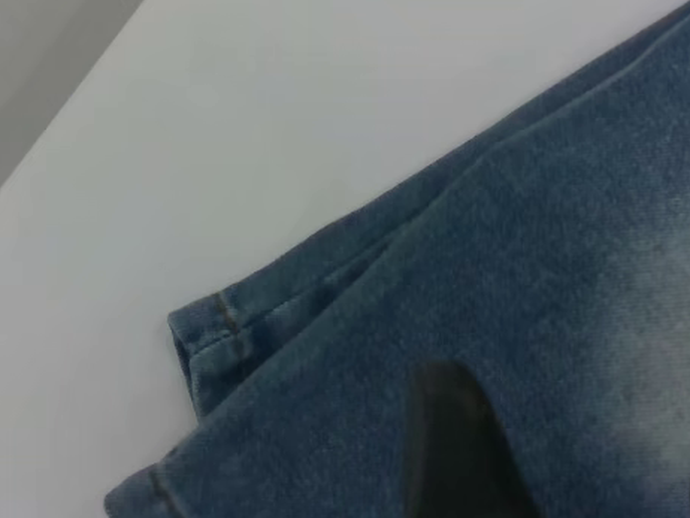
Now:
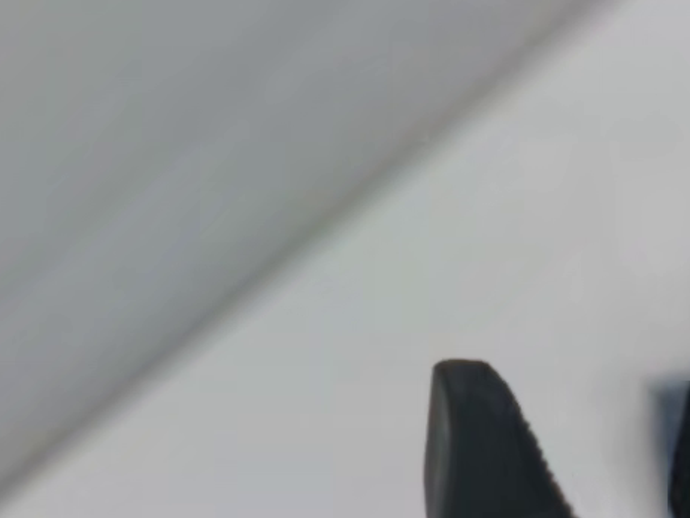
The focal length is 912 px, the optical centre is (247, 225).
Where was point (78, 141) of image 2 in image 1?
out of view
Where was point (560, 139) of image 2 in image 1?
[92, 166]
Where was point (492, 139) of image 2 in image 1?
[20, 183]
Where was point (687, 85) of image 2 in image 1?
[210, 73]
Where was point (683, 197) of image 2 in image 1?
[225, 206]
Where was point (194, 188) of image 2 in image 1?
out of view
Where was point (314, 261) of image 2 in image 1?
out of view
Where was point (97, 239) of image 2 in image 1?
out of view
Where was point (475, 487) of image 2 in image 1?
on the gripper
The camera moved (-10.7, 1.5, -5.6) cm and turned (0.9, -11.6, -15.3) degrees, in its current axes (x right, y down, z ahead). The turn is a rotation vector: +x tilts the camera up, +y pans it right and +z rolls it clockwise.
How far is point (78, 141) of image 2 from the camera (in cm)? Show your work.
In image 1: out of view, so can't triangulate
Depth ~ 35.2 cm
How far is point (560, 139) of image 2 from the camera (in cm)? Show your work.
In image 1: (92, 166)
Lens distortion: small
Without the rotation = (92, 166) rotated by (-0.9, 11.6, 15.3) degrees = (295, 167)
Parallax in x = 295 - 560 = -265 px
Pixels from centre = 295 - 247 = 48 px
Depth = (focal length * move right - pixels from centre * move ahead) / parallax = (912 * (-10.7) - 48 * (-5.6)) / (-265) = (-9758.4 - (-268.8)) / (-265) = -9489.6 / (-265) = 35.8 cm
